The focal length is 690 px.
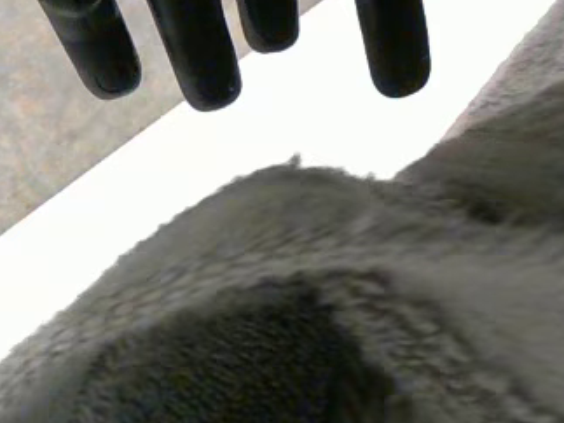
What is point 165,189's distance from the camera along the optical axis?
448mm

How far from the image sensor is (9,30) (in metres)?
0.551

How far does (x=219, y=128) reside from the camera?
0.483 meters

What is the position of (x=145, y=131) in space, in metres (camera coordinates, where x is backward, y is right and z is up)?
(-0.589, -0.110, 0.065)

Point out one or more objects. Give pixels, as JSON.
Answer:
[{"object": "towel", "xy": [348, 420]}]

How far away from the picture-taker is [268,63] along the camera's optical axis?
0.545 m

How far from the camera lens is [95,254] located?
428 mm

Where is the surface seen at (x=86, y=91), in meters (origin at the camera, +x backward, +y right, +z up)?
(-0.577, -0.153, 0.095)

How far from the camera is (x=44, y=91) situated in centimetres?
56.8

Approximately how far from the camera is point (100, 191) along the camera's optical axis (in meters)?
0.522

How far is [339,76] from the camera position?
0.430 metres
